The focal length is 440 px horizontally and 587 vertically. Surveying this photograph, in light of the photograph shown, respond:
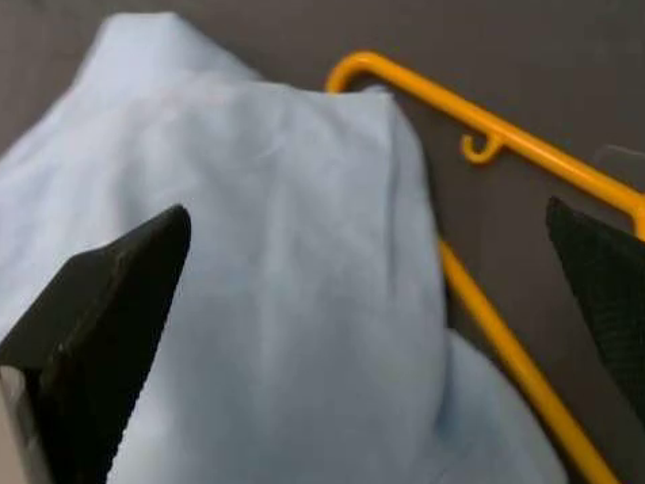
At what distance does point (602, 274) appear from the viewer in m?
0.10

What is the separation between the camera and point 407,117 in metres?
0.30

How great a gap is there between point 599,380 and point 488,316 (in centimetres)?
5.9

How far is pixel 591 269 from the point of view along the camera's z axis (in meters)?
0.10

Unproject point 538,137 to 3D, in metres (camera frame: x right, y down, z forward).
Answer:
(0.139, -0.051, 0.278)

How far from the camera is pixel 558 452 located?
0.22 metres

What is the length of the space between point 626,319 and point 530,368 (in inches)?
5.65

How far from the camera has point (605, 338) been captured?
101 millimetres

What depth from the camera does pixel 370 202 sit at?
259 mm

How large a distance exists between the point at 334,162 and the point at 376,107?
0.141 feet

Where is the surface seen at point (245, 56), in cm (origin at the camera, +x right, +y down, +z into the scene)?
(-6.7, -12.3, 38.6)

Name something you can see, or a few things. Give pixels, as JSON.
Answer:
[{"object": "shirt", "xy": [240, 301]}, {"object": "hanger", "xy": [538, 153]}]

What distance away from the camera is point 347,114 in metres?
0.29

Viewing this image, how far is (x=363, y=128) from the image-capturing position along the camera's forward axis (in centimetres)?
28.1

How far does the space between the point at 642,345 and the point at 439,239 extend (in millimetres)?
175

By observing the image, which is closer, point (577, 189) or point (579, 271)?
point (579, 271)

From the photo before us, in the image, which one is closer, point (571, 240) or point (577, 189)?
point (571, 240)
